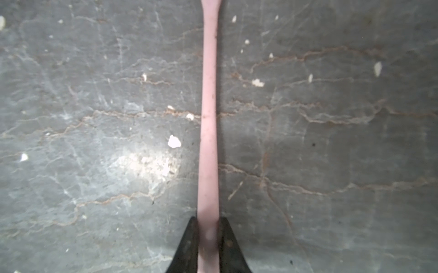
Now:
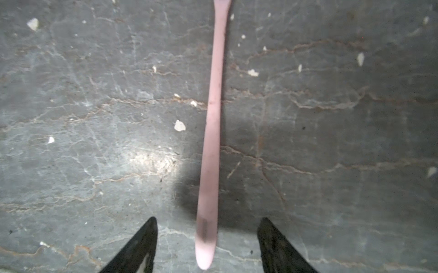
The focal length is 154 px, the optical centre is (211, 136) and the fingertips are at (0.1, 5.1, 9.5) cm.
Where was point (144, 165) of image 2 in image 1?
[134, 185]
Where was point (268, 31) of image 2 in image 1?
[275, 36]
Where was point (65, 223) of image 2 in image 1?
[43, 251]
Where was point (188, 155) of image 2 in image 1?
[184, 174]
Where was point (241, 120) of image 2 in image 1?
[243, 135]
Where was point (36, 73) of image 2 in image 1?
[4, 80]
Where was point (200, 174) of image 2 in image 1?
[197, 196]
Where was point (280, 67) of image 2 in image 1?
[288, 76]
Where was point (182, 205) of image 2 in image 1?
[178, 230]
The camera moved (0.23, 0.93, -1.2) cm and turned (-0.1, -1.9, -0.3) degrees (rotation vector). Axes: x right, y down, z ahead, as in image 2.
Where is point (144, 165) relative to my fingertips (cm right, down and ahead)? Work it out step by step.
Same point in image 1: (134, 185)
Lens distortion: small
Without the rotation = (134, 185) rotated by (0.1, 1.9, 0.3) degrees = (140, 184)
Parallax in y = 184 - 165 = 19 px
Pixels from centre = 184 - 136 = 48 px
Depth = (focal length · move down - pixels from centre · move ahead) / parallax = (154 · 0.93 - 48 · (-1.2)) / 19 = (143.22 - (-57.6)) / 19 = 200.82 / 19 = 10.6 cm
Right of the camera ≈ -4.6 cm
Down from the camera ≈ 1.8 cm
From the fingertips = (right, down, depth) - fingertips = (-4.6, 1.8, 10.6) - (0.1, 5.1, 9.5) = (-4.7, -3.3, 1.1) cm
If I closed now, would that point be between the fingertips? no
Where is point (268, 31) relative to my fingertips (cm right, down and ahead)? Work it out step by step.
Same point in image 1: (275, 36)
Lens distortion: small
Without the rotation = (275, 36) rotated by (0.1, 1.9, 0.3) degrees = (282, 35)
Parallax in x = 282 - 268 = 14 px
Pixels from centre = 282 - 211 = 71 px
Depth = (focal length · move right - pixels from centre · move ahead) / parallax = (154 · 0.23 - 71 · (-1.2)) / 14 = (35.42 - (-85.2)) / 14 = 120.62 / 14 = 8.6 cm
Right of the camera ≈ 3.3 cm
Down from the camera ≈ -5.5 cm
From the fingertips = (right, down, depth) - fingertips = (3.3, -5.5, 8.6) - (0.1, 5.1, 9.5) = (3.2, -10.6, -0.9) cm
If I closed now, would that point be between the fingertips? no
